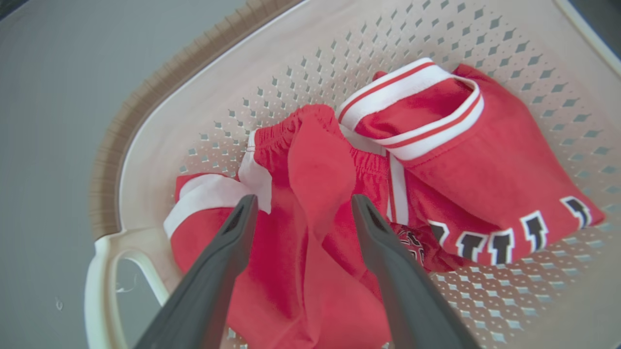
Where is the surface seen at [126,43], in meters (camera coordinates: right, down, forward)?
(-0.253, -0.175, 0.316)

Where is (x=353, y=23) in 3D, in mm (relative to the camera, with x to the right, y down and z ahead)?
(30, -98, 158)

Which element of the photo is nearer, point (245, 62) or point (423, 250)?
point (245, 62)

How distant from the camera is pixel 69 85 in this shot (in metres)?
0.31

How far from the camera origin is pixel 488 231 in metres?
0.12

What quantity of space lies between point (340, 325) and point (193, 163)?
0.14 meters

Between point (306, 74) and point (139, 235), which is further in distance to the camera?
point (306, 74)

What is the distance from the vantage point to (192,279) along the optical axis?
2.51 inches

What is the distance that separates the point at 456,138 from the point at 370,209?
92 millimetres

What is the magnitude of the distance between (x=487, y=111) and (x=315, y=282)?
157 mm

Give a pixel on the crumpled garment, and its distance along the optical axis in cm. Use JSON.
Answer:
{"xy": [315, 160], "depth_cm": 11.7}

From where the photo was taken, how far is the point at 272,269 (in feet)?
0.43

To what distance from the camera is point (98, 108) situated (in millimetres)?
304

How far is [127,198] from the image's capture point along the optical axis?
4.90 inches

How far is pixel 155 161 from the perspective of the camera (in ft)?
0.46

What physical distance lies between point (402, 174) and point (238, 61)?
126mm

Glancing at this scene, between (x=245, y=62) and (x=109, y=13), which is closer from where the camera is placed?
(x=245, y=62)

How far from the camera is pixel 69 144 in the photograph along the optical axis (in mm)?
299
